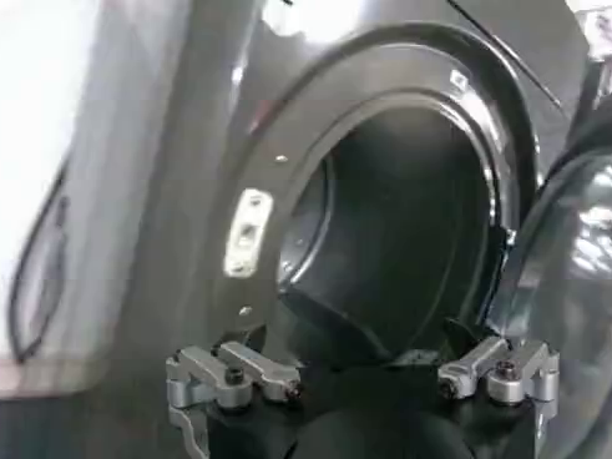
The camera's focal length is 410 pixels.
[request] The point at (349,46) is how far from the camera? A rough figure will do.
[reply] approx. 41 centimetres
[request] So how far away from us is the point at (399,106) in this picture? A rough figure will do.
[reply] approx. 48 centimetres
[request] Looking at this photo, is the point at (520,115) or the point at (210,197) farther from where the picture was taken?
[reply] the point at (520,115)
